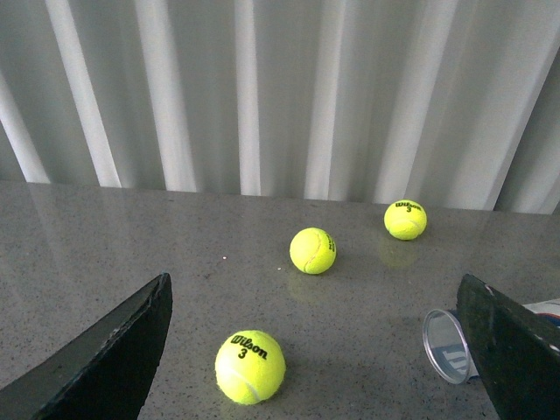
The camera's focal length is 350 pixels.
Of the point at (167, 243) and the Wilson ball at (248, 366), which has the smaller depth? the Wilson ball at (248, 366)
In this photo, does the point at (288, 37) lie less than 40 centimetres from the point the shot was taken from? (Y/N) N
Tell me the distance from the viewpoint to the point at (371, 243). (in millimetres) 594 millimetres
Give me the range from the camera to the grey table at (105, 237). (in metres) 0.572 metres
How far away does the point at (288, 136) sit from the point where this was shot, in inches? 26.3 inches
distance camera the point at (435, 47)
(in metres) 0.553 metres
